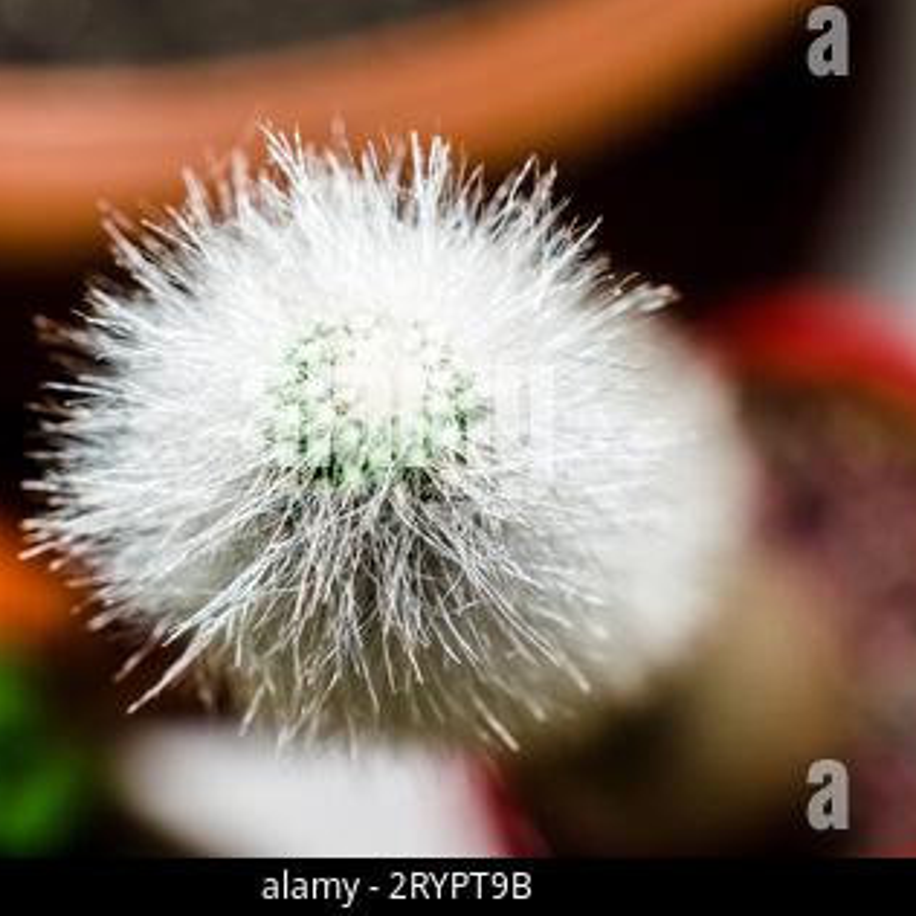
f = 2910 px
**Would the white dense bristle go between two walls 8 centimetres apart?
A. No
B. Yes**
B

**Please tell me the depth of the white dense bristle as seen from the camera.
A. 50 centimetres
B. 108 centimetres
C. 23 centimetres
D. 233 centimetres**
C

